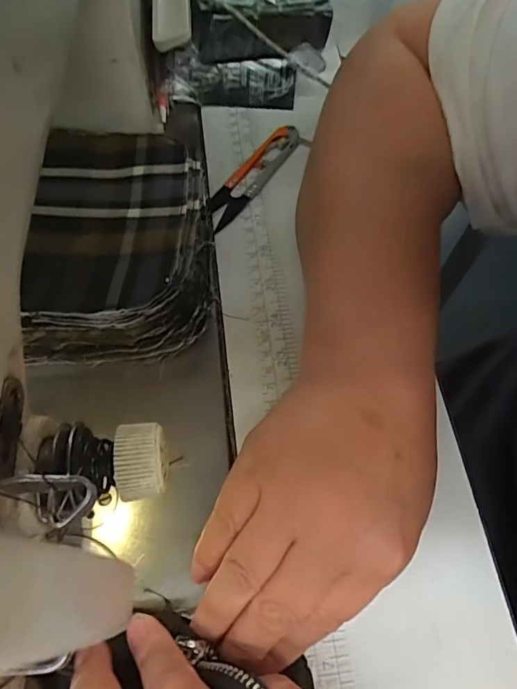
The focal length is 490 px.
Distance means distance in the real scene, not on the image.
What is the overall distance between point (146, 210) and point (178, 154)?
1.46 inches

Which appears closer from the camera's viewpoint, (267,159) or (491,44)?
(491,44)

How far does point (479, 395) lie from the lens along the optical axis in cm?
41.2

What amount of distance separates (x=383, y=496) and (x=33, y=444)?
12.3cm

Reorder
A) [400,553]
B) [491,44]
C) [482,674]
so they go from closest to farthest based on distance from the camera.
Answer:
[400,553]
[482,674]
[491,44]

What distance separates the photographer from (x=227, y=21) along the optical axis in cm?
31.0

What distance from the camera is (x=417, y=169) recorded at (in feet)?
0.81

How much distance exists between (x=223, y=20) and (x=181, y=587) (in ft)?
1.09

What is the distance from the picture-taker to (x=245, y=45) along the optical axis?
32.1cm

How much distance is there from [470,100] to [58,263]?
22.5cm

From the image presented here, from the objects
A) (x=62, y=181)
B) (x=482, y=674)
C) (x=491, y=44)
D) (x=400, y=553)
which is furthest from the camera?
(x=62, y=181)

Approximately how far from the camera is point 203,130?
0.35 metres

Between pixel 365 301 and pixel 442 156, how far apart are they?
94 millimetres

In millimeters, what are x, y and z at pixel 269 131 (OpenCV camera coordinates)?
(8, -152, 350)

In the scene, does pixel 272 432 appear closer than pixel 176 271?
Yes

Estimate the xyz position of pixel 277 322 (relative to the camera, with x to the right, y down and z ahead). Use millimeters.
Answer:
(11, -13, 289)

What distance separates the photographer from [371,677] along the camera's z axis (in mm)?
215

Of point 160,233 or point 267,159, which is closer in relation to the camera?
point 160,233

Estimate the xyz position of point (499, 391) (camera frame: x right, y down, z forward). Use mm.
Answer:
(194, 38, 395)

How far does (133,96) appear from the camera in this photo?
0.29 m

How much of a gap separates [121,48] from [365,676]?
333mm

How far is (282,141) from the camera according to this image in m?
0.33

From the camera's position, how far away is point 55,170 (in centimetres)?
27.4
